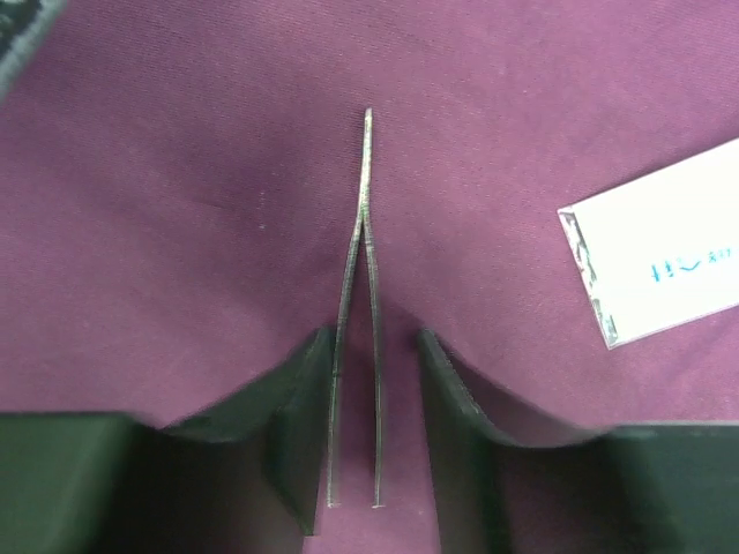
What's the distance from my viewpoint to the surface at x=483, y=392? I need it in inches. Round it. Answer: 4
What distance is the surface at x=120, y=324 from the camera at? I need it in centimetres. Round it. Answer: 15
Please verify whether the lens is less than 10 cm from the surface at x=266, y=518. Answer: Yes.
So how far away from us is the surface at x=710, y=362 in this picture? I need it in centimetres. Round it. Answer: 15
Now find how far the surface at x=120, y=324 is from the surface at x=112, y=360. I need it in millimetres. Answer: 14
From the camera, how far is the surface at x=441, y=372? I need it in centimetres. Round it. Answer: 10
